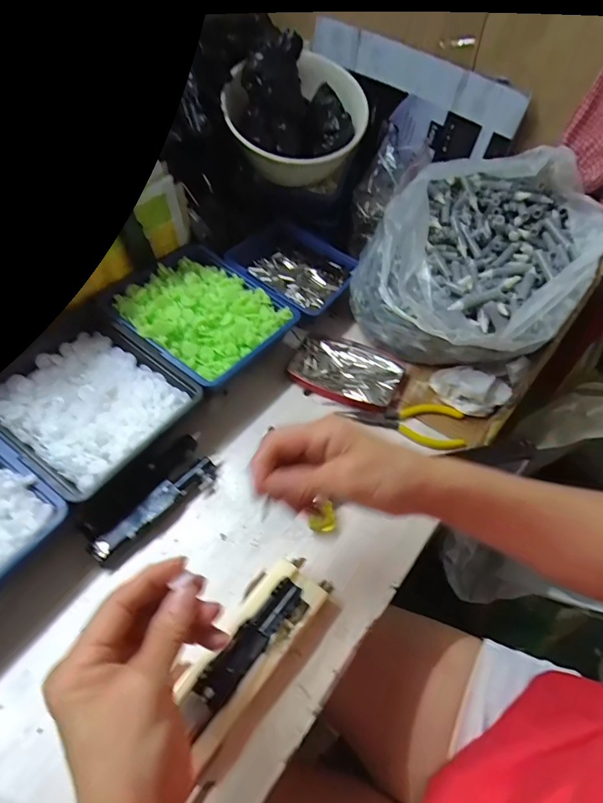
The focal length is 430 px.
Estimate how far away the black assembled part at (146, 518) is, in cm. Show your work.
Opposite edges: (91, 553), (216, 465)
Actual size across the line of sight ~ 13.2 cm
Size in pixels = sqrt((216 - 91)**2 + (553 - 465)**2) = 153 px
Depth = focal length * actual size / size in pixels = 430 * 13.2 / 153 = 37.1 cm
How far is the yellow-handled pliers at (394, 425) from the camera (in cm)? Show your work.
Opposite edges: (338, 414), (462, 414)
Actual size across the line of sight ~ 12.6 cm
Size in pixels = 462 - 338 = 124 px
Depth = focal length * actual size / size in pixels = 430 * 12.6 / 124 = 43.7 cm
